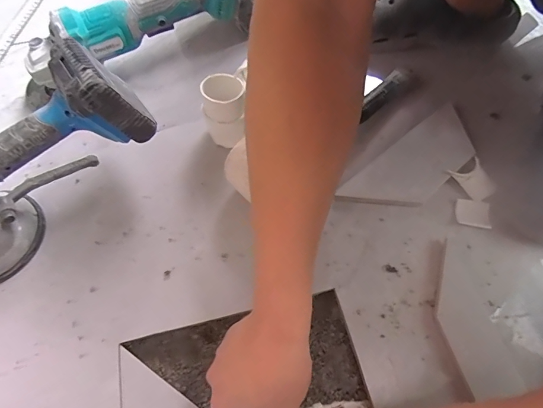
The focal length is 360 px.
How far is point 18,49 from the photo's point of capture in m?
0.57

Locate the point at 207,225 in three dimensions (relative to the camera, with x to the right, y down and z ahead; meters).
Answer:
(-0.073, 0.024, 0.414)

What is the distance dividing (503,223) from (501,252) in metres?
0.03

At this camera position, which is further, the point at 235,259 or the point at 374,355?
the point at 235,259

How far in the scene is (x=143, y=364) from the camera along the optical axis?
0.36m

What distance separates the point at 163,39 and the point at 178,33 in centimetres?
2.6

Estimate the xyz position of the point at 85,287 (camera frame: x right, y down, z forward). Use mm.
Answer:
(-200, 90, 388)

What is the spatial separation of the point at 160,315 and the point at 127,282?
5.5 cm

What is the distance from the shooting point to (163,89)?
20.05 inches

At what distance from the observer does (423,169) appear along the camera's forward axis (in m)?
0.43

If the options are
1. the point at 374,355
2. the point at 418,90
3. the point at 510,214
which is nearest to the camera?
the point at 374,355

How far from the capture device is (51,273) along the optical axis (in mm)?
396

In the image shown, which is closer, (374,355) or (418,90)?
(374,355)

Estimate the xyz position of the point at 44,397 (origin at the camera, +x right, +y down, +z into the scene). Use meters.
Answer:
(-0.215, 0.183, 0.342)

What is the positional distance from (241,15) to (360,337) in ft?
1.47

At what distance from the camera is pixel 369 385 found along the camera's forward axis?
33.4 cm

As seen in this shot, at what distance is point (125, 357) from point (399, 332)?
271 mm

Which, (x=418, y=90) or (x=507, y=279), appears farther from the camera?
(x=418, y=90)

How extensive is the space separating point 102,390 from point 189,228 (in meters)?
0.18

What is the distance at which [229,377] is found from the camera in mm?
283

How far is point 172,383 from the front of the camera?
0.35m

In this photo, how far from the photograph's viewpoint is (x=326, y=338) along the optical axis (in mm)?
365

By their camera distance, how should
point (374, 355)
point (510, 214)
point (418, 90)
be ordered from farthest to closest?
1. point (418, 90)
2. point (510, 214)
3. point (374, 355)
